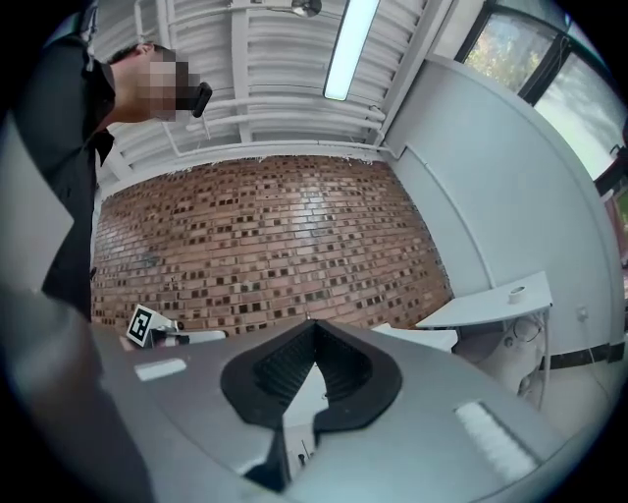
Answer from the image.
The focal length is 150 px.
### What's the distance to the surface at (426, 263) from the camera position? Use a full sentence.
The estimated depth of the surface at (426, 263) from the camera is 44.7 inches.

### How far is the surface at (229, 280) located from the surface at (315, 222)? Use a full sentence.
From the surface at (229, 280) to the surface at (315, 222) it is 27.7 inches.

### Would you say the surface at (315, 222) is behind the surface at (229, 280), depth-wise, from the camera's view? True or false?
True

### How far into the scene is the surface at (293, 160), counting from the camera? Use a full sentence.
In this image, the depth of the surface at (293, 160) is roughly 52.6 inches.

